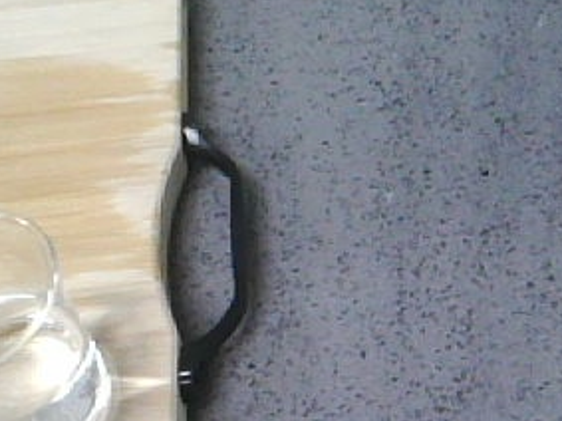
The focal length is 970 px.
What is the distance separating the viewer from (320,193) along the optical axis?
34.3cm

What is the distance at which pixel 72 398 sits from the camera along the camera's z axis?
0.874 feet

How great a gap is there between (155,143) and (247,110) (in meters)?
0.046

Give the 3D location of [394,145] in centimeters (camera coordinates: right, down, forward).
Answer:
(4.1, -2.4, 35.3)

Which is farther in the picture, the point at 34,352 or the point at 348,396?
the point at 348,396

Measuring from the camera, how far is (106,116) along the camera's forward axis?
355 millimetres

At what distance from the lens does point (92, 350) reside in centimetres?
27.3

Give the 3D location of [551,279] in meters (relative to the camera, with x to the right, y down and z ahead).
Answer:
(0.087, 0.022, 0.310)

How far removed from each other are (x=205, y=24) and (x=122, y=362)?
0.170 meters

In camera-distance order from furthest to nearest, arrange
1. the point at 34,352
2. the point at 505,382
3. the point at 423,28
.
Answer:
the point at 423,28 → the point at 505,382 → the point at 34,352

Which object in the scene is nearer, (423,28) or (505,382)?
(505,382)

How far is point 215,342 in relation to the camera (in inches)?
11.69

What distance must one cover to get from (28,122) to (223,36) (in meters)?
0.089

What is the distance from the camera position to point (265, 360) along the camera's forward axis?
30.4 cm

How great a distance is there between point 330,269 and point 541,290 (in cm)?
6.9

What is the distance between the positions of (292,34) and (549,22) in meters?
0.103

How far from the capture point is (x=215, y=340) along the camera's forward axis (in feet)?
0.975

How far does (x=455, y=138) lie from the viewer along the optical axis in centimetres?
35.2

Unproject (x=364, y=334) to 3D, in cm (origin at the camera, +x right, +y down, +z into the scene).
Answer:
(2.6, 3.9, 30.5)

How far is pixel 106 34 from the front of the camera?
0.383 m

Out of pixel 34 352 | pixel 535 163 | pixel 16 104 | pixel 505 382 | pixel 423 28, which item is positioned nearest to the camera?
pixel 34 352

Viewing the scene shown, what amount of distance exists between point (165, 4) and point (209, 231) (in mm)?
104

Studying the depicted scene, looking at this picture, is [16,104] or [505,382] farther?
[16,104]
